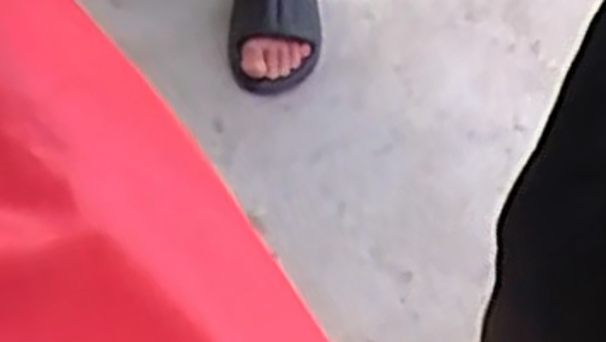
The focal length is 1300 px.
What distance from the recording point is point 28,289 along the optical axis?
26.28 inches

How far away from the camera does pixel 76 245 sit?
0.680m

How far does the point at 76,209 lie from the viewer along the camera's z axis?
68.4 cm

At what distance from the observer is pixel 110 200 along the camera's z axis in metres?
0.690

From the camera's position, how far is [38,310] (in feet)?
2.181

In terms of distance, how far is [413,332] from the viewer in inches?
26.59

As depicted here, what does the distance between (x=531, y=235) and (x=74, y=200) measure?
40.7 centimetres

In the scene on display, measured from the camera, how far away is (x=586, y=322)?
0.331 meters

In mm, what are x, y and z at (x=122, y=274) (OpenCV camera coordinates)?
(-96, 55, 686)

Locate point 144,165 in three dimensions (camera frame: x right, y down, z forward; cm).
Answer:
(-8.5, -0.3, 69.7)

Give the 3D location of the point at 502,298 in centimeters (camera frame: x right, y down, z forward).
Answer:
(5.0, 3.2, 32.7)

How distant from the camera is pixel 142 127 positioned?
2.292 ft

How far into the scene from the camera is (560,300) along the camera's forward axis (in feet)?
1.076
